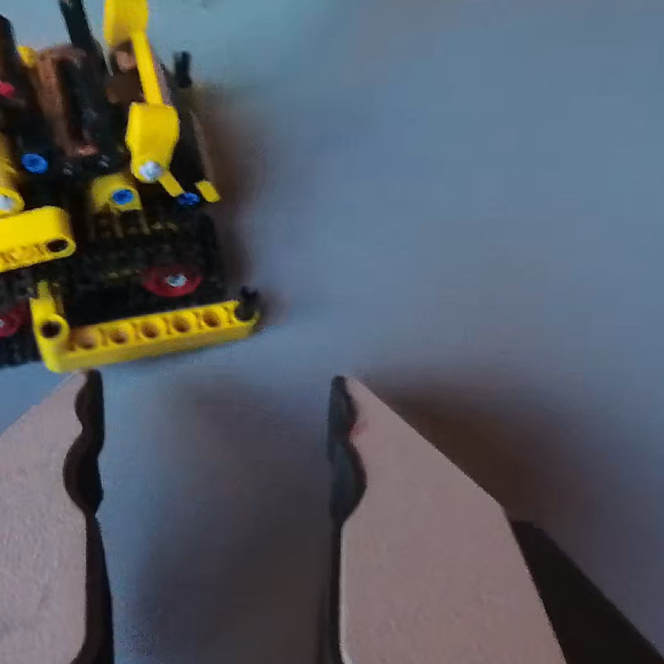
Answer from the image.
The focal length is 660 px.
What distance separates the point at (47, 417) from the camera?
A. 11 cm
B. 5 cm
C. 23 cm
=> A
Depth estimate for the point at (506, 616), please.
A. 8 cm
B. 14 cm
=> A
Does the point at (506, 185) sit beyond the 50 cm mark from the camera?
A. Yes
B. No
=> B
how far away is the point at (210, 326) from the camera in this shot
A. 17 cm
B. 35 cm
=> A
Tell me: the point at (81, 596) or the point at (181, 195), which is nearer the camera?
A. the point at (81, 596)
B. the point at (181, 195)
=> A
